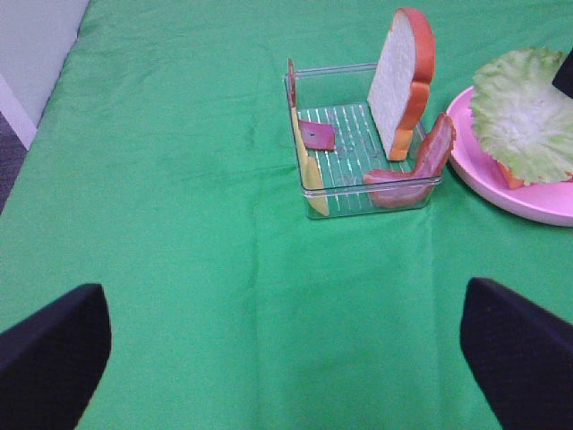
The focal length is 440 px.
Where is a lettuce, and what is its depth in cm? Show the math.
Pixel: (522, 114)
Edge pixels: (517, 50), (527, 183)
Size in the image = √((527 − 517)² + (183 − 50)²) = 133 px
Real size ≈ 12.4 cm
Depth = focal length × real size ÷ size in the image = 440 × 12.4 ÷ 133 = 41.0 cm
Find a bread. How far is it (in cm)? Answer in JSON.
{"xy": [398, 94], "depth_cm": 44.7}
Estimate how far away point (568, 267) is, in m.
0.399
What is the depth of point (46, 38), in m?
0.602
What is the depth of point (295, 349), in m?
0.363
